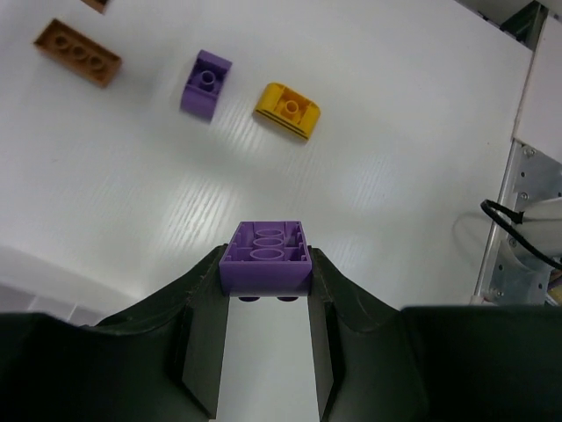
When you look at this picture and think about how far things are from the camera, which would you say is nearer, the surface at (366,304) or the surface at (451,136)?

surface at (366,304)

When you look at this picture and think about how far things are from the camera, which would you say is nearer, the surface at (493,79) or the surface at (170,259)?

surface at (170,259)

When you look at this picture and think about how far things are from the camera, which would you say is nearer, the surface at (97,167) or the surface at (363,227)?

surface at (97,167)

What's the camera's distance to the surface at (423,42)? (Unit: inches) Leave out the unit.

16.3

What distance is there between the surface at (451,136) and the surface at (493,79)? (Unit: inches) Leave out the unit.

4.3

